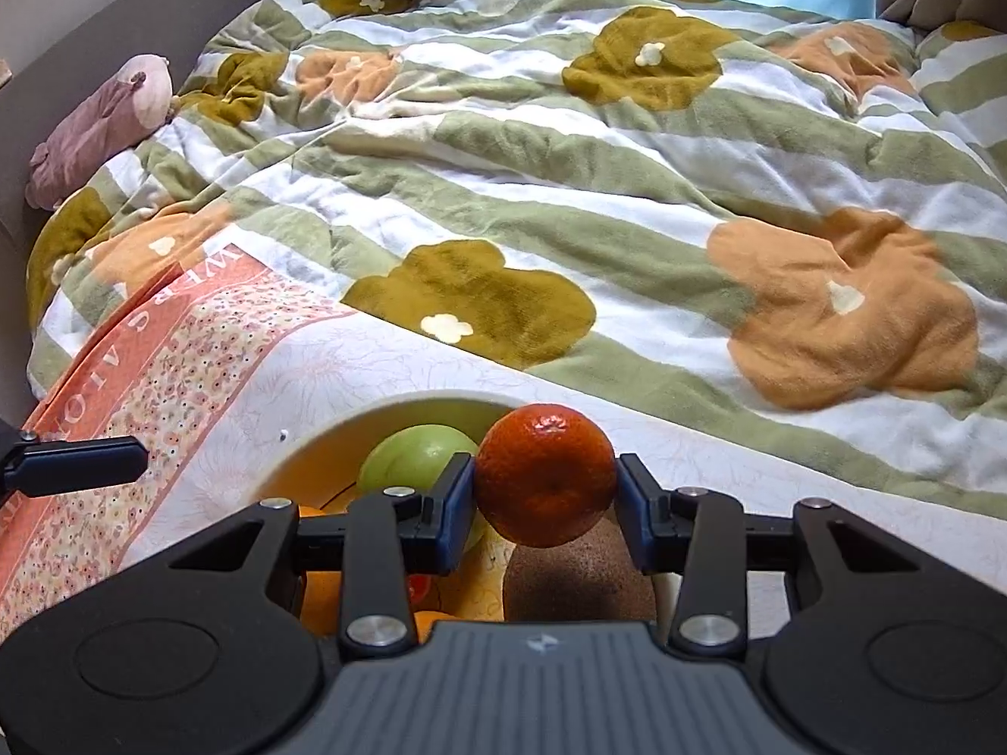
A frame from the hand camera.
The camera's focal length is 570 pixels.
the tangerine at (547, 463) width (real)	3 cm
camera-nearest of the tangerine at (547, 463) and the kiwi	The tangerine
